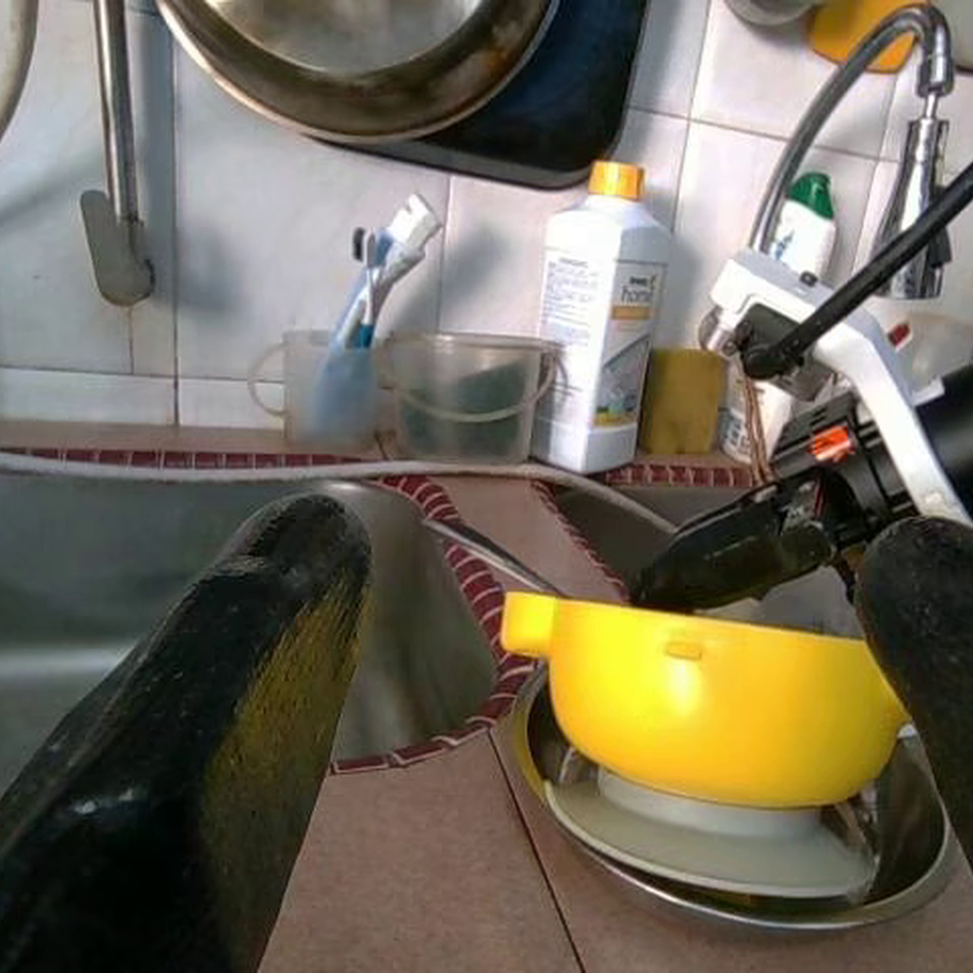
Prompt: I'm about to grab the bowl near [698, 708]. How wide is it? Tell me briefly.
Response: roughly 49 mm

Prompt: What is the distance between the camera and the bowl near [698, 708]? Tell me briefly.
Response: Around 213 mm.

